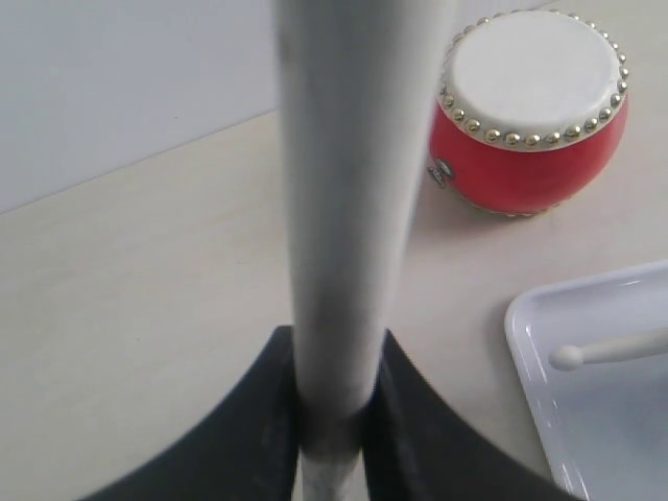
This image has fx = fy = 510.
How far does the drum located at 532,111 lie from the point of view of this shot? approximately 0.333 meters
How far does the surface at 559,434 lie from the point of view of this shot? approximately 0.333 meters
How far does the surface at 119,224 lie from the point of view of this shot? approximately 0.490 meters
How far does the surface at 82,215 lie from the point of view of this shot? approximately 0.504 meters
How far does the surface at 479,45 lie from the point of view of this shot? approximately 0.368 meters
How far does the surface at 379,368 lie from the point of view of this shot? approximately 0.094 meters
